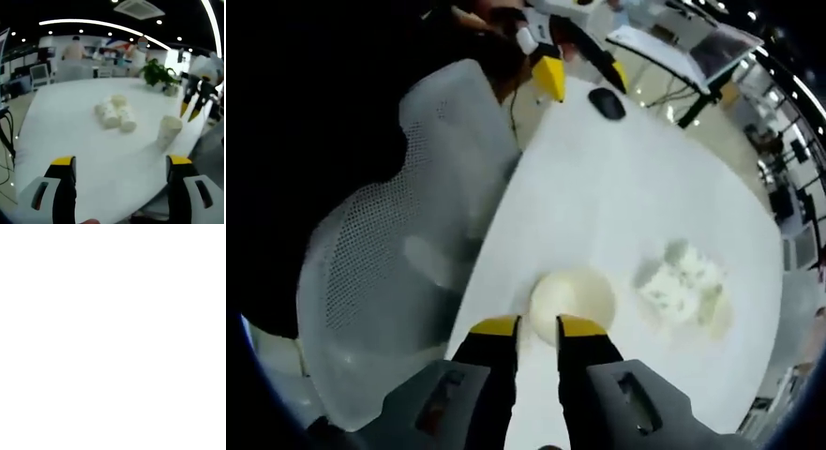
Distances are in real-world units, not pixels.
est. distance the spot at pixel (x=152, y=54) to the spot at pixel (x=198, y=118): 240.5 inches.
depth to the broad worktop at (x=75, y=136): 12.3 inches.
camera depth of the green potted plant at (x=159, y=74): 30.6 inches.
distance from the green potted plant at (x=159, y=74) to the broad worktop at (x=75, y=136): 32.5 inches.
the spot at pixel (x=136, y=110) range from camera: 19.8 inches.
